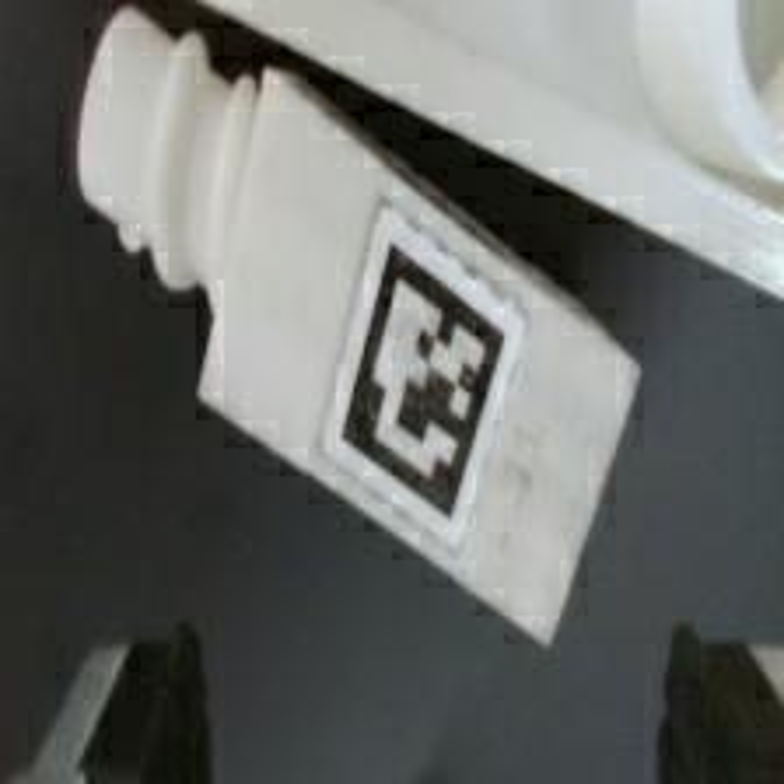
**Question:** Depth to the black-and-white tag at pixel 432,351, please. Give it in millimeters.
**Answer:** 87 millimeters

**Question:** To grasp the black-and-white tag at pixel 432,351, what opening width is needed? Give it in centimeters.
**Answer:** 2.5 centimeters

